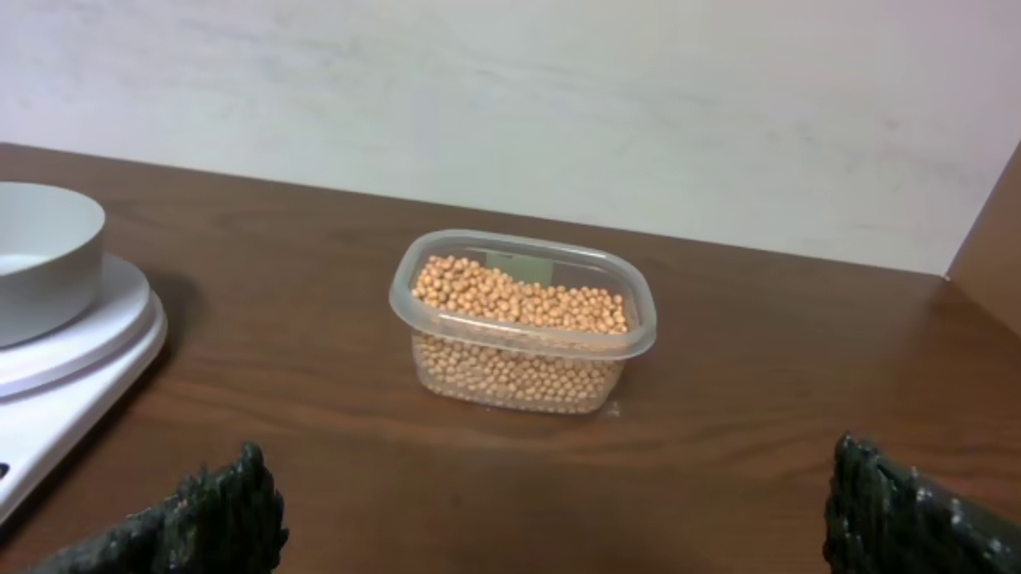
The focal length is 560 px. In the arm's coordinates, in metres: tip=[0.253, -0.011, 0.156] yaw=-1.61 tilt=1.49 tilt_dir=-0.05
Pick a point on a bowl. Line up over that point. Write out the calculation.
Bowl: at (52, 216)
Spot straight below the gripper: below the image
Offset right in the image ≈ -0.276 m
Offset up in the image ≈ 0.234 m
Image right, in the arm's axes = (cos(yaw), sin(yaw)) = (cos(-1.61), sin(-1.61)) = (-0.039, -0.999)
Image up, in the arm's axes = (-sin(yaw), cos(yaw)) = (0.999, -0.039)
Move = offset right × image right + offset up × image up = -0.276 × (-0.039, -0.999) + 0.234 × (0.999, -0.039) = (0.245, 0.267) m
New position = tip + move = (0.253, -0.011) + (0.245, 0.267) = (0.498, 0.256) m
Length of the move = √(0.245² + 0.267²) = 0.362 m
Already lined up (within 0.02 m)? 0.362 ≥ 0.02, so no
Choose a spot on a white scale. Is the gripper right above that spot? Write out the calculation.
White scale: at (74, 367)
Spot straight below the gripper: below the image
Offset right in the image ≈ -0.222 m
Offset up in the image ≈ 0.158 m
Image right, in the arm's axes = (cos(yaw), sin(yaw)) = (cos(-1.61), sin(-1.61)) = (-0.039, -0.999)
Image up, in the arm's axes = (-sin(yaw), cos(yaw)) = (0.999, -0.039)
Move = offset right × image right + offset up × image up = -0.222 × (-0.039, -0.999) + 0.158 × (0.999, -0.039) = (0.167, 0.216) m
New position = tip + move = (0.253, -0.011) + (0.167, 0.216) = (0.420, 0.205) m
Length of the move = √(0.167² + 0.216²) = 0.273 m
Lined up (within 0.02 m)? 0.273 ≥ 0.02, so no
